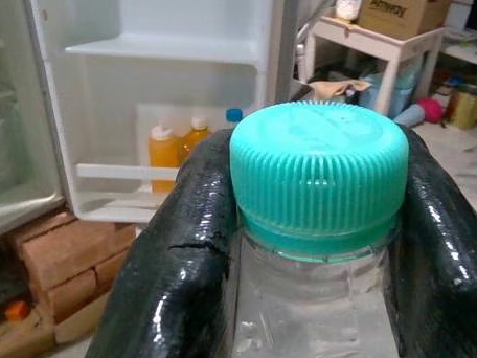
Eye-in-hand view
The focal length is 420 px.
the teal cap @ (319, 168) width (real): 29 mm
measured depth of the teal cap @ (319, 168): 64 mm
